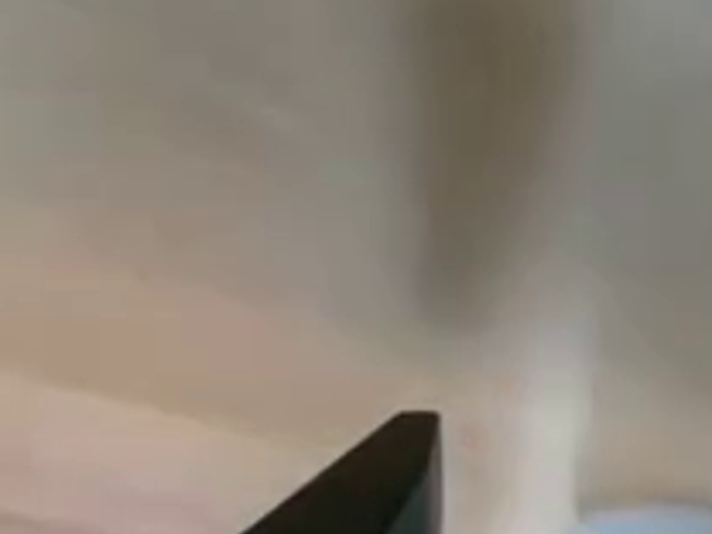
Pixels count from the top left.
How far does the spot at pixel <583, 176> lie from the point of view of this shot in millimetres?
Around 76 millimeters
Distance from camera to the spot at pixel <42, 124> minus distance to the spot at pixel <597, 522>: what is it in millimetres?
Around -57 millimeters
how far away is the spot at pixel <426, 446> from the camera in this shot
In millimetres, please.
Around 96 millimeters
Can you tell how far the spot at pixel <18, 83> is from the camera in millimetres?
Around 87 millimeters
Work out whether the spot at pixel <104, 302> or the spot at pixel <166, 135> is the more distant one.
The spot at pixel <104, 302>
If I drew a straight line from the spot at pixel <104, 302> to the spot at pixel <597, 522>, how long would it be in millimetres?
Around 71 millimeters
